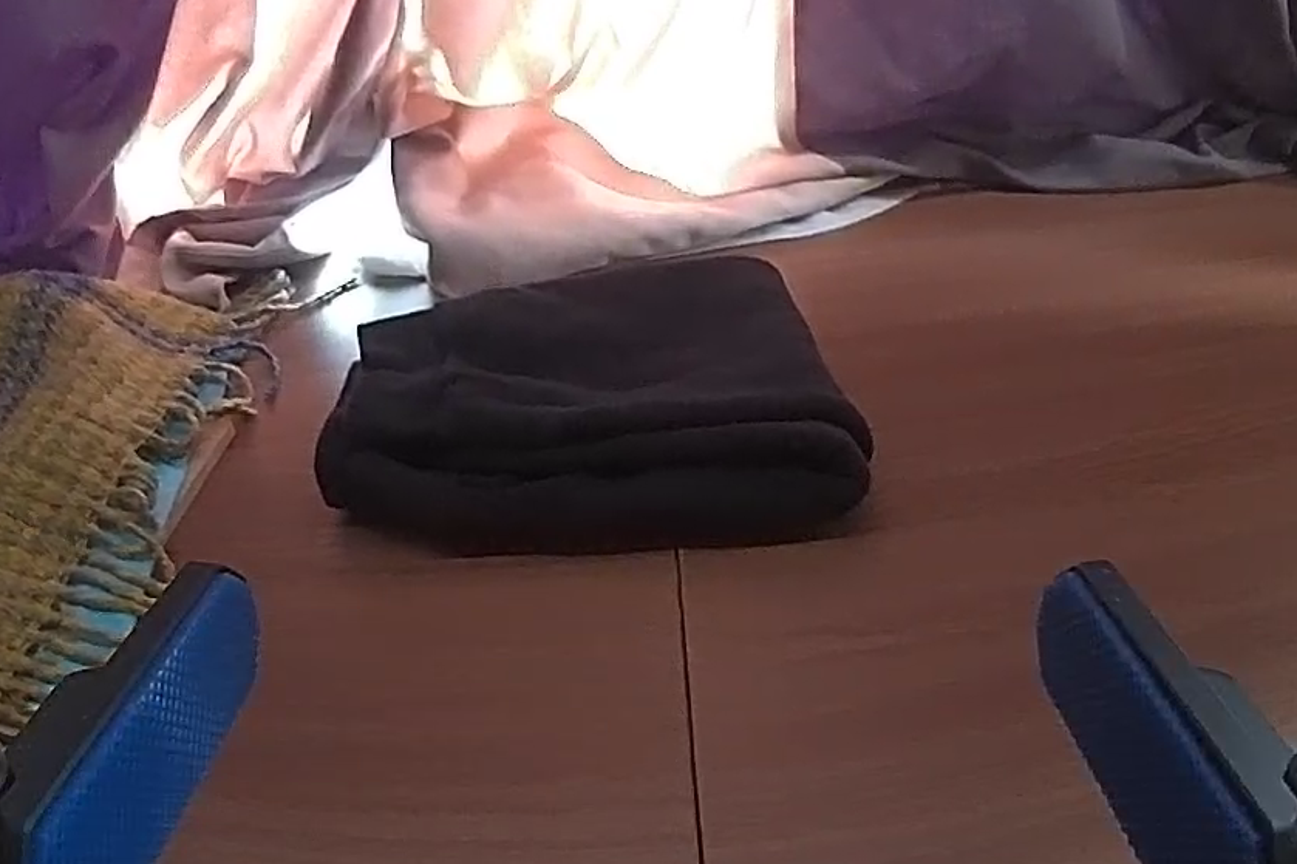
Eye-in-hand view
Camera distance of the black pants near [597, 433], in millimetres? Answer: 459
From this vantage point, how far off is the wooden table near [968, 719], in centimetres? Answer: 36.0
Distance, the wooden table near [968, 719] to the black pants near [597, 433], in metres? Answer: 0.217
